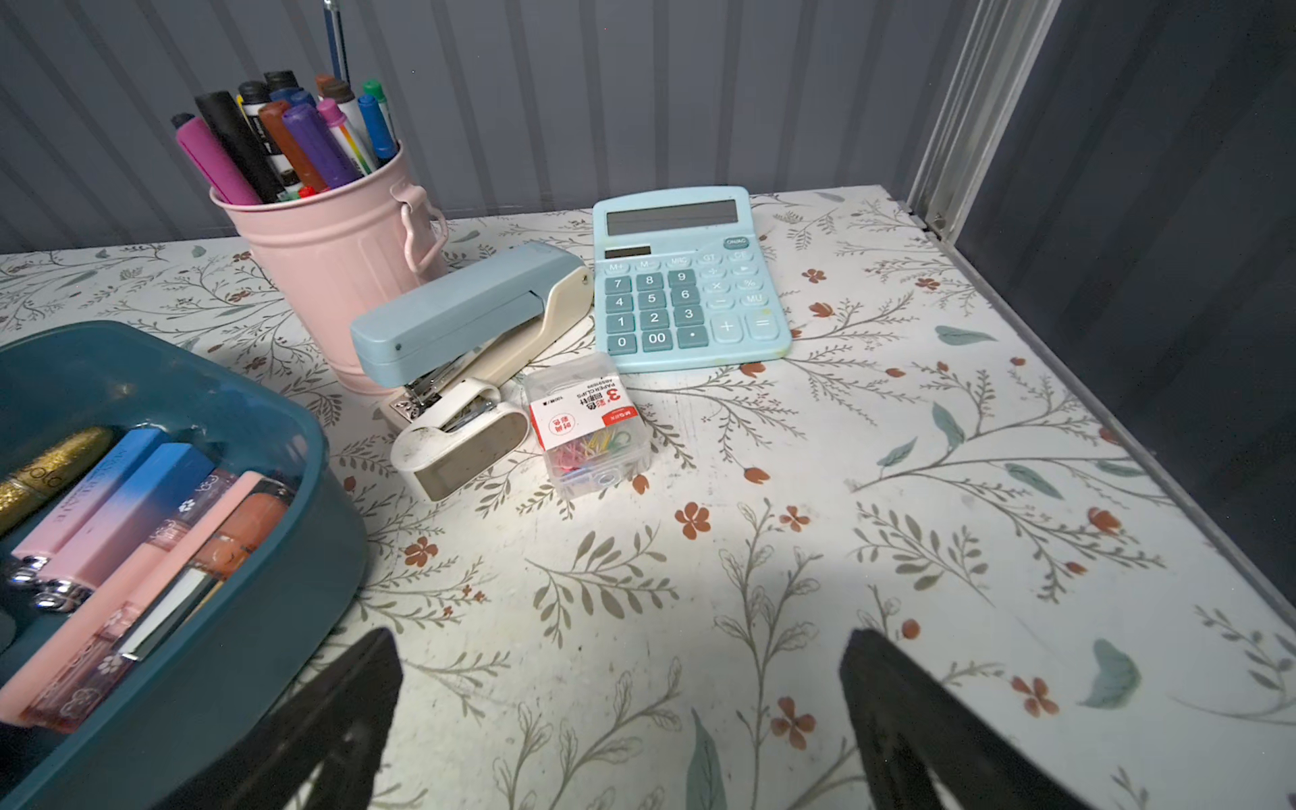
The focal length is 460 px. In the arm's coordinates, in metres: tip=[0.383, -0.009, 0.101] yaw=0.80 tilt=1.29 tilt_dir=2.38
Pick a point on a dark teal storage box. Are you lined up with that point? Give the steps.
Dark teal storage box: pixel (204, 400)
Spot straight below the gripper: (645, 760)
Gap right in the image ~ -0.210 m
Gap up in the image ~ 0.125 m
Image right, in the arm's axes = (cos(yaw), sin(yaw)) = (cos(0.80), sin(0.80)) = (0.697, 0.717)
Image up, in the arm's axes = (-sin(yaw), cos(yaw)) = (-0.717, 0.697)
Move = gap right * image right + gap up * image up = -0.210 * (0.697, 0.717) + 0.125 * (-0.717, 0.697) = (-0.236, -0.063) m
Target = tip + move = (0.383, -0.009) + (-0.236, -0.063) = (0.147, -0.072) m
Distance to move = sqrt((-0.236)**2 + (-0.063)**2) = 0.244 m
Lined up (within 0.02 m)? 0.244 >= 0.02, so no
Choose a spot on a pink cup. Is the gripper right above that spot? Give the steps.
Pink cup: pixel (348, 246)
Spot straight below the gripper: (645, 760)
Gap right in the image ~ -0.145 m
Gap up in the image ~ 0.182 m
Image right, in the arm's axes = (cos(yaw), sin(yaw)) = (cos(0.80), sin(0.80)) = (0.697, 0.717)
Image up, in the arm's axes = (-sin(yaw), cos(yaw)) = (-0.717, 0.697)
Move = gap right * image right + gap up * image up = -0.145 * (0.697, 0.717) + 0.182 * (-0.717, 0.697) = (-0.232, 0.023) m
Target = tip + move = (0.383, -0.009) + (-0.232, 0.023) = (0.151, 0.014) m
Distance to move = sqrt((-0.232)**2 + 0.023**2) = 0.233 m
Lined up (within 0.02 m)? 0.233 >= 0.02, so no
